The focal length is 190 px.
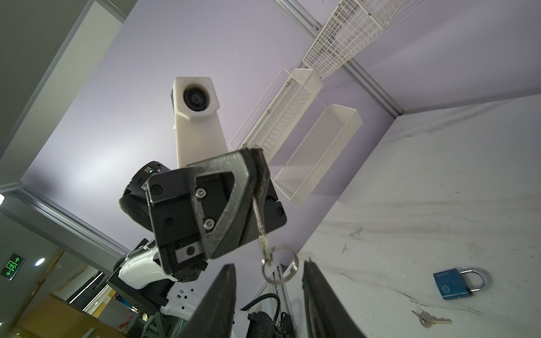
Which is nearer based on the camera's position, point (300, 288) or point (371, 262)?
point (371, 262)

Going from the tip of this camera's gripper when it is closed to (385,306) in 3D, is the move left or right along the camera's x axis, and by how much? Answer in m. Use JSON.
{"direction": "right", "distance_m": 0.229}

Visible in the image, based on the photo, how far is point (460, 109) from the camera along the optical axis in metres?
0.488

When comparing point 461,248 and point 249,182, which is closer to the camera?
point 249,182

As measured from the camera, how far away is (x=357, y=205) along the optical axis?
599 millimetres

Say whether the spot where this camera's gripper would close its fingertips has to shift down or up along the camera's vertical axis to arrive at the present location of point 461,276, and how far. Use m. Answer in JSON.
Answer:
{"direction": "down", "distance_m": 0.115}

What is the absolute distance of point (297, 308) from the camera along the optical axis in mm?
554

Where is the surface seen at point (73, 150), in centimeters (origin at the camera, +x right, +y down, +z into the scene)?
(-66.6, -4.3, 65.1)

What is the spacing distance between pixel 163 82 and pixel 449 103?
898mm

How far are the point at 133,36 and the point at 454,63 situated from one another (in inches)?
36.66

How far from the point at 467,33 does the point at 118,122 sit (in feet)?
3.194

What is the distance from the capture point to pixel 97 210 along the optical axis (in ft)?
2.229

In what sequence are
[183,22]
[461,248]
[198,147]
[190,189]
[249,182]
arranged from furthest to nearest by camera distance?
[183,22] > [461,248] > [198,147] > [190,189] > [249,182]

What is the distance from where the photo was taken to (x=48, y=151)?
0.645 metres

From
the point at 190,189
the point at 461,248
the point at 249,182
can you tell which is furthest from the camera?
the point at 461,248

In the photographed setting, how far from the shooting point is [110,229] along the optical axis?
69.0cm

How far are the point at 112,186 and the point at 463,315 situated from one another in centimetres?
93.7

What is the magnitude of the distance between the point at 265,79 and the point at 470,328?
71.0cm

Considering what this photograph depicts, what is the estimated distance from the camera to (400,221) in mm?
447

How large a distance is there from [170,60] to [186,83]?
61.0 cm

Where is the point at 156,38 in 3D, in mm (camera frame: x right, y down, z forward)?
(-372, -395, 638)

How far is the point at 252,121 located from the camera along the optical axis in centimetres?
68.8

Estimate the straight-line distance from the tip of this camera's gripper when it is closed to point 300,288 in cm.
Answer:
60.1

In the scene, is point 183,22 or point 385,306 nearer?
point 385,306

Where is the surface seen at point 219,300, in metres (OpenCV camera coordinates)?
(-0.017, 0.046, 0.069)

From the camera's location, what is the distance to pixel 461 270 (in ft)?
1.000

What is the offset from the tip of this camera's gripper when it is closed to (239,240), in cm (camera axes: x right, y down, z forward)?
(-1.8, -0.1, 3.5)
